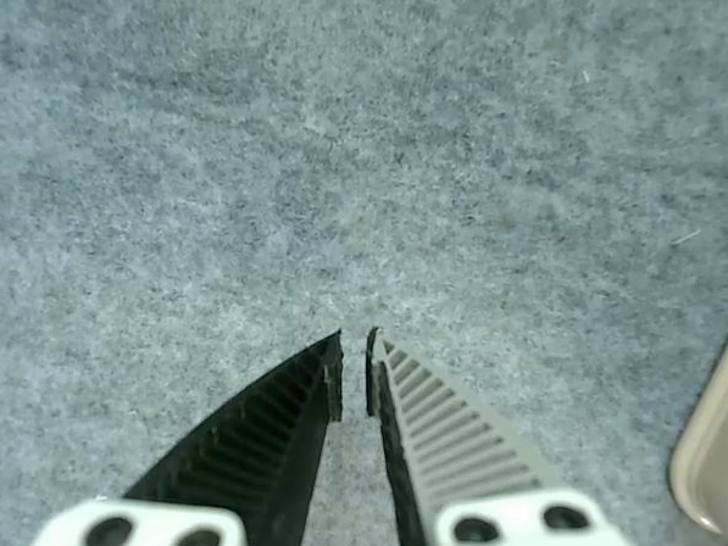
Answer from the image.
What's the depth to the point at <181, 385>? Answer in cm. 15.4 centimetres
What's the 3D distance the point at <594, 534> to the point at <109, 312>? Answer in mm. 129 millimetres
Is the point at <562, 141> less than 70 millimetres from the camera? No
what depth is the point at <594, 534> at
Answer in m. 0.071 metres
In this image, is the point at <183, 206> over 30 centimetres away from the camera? No
